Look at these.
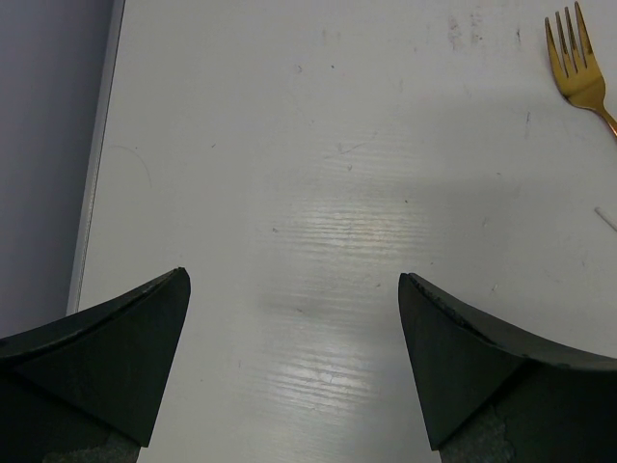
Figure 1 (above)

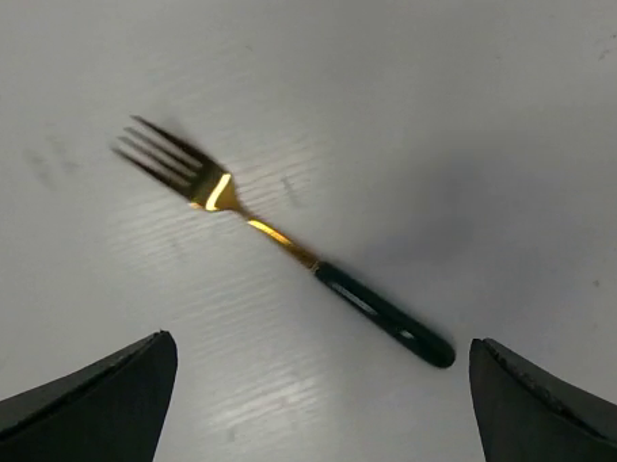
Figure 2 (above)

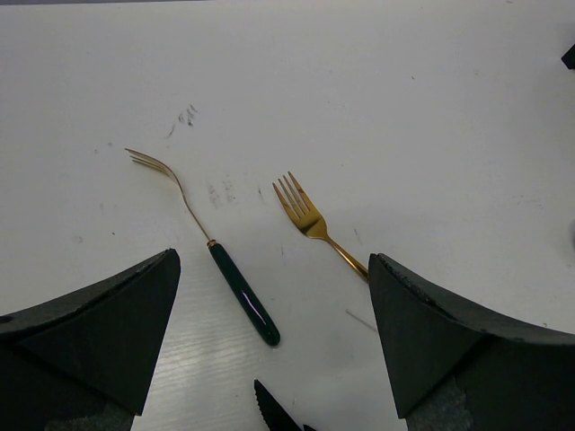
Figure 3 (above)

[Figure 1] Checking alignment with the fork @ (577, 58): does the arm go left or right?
right
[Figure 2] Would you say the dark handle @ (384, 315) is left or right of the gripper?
right
